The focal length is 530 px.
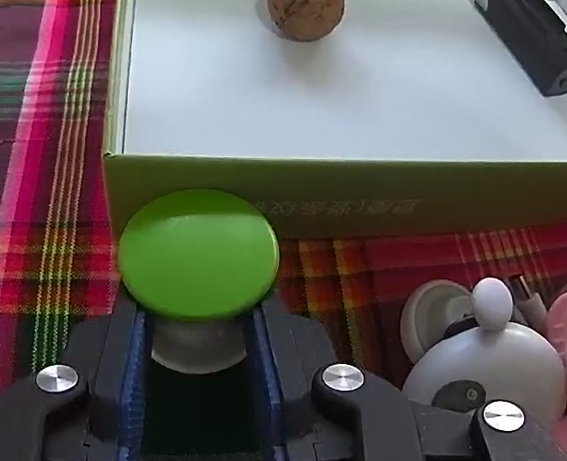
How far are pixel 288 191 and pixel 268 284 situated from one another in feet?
0.092

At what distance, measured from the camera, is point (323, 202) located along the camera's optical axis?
0.433ft

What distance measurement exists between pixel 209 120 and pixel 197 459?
102 mm

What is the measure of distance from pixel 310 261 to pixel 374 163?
3.8 centimetres

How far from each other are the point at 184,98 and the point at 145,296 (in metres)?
0.088

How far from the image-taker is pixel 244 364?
0.423 ft

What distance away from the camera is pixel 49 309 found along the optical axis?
0.125 meters

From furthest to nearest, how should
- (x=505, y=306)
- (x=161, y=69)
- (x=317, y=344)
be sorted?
(x=161, y=69) > (x=505, y=306) > (x=317, y=344)

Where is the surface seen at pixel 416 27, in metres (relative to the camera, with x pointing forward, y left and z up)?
(0.213, -0.060, 0.085)

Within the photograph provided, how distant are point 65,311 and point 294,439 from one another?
0.250 feet

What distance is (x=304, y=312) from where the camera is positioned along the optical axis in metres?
0.139

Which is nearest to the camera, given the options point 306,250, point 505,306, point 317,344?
point 317,344

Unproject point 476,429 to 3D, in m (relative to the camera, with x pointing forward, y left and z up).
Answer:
(0.075, -0.031, -0.032)

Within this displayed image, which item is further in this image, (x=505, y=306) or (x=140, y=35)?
(x=140, y=35)

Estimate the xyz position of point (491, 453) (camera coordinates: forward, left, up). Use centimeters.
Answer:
(6.8, -3.1, -3.3)

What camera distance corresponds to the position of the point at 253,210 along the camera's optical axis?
0.116 meters

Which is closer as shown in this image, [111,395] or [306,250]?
[111,395]

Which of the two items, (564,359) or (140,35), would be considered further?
(140,35)

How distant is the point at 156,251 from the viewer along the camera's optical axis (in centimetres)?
10.6

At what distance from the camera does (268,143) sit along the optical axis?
0.164m

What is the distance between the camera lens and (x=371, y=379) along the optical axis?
0.085m

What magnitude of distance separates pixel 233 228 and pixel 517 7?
0.182 metres

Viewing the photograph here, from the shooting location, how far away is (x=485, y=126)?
189 mm
